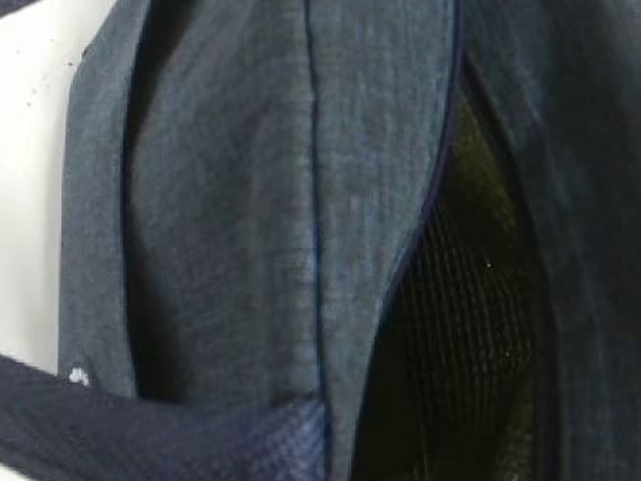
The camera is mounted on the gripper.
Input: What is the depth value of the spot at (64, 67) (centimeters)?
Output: About 33.1 centimeters
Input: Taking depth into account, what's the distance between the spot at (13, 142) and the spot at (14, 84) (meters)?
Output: About 0.029 meters
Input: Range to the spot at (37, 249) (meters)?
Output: About 0.310 meters
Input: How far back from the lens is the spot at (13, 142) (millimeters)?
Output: About 318 millimeters
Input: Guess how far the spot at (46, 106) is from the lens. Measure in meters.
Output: About 0.326 meters
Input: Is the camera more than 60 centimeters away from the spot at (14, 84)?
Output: No
